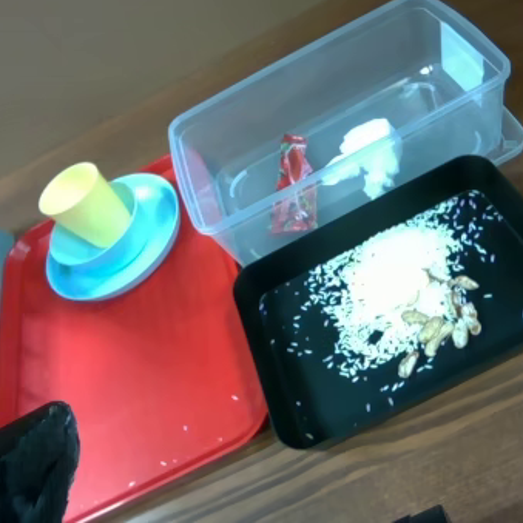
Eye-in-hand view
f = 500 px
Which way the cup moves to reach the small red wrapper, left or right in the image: right.
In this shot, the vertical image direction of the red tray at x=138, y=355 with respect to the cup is down.
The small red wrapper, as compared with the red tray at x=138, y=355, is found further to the right in the image.
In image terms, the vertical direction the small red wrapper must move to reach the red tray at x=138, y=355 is down.
